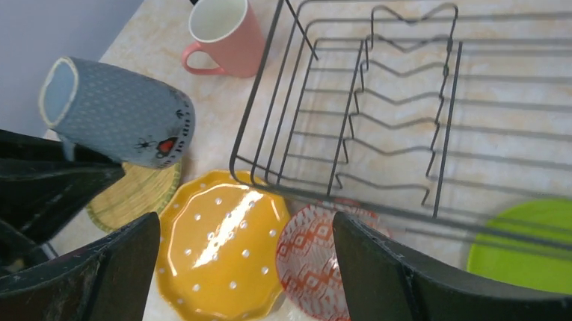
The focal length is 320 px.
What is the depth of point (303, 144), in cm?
42.0
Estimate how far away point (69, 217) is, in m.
0.237
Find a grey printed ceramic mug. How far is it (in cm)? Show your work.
Position in the image: (113, 111)
Edges: (103, 154), (129, 71)
Span in the image = √((129 − 103)² + (154 − 71)²) = 87 px
Real span ≈ 5.8 cm
Distance = focal length × real span ÷ span in the image = 320 × 5.8 ÷ 87 = 21.3 cm
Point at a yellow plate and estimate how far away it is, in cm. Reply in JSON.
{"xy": [223, 219], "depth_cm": 41.7}
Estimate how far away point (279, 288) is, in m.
0.359
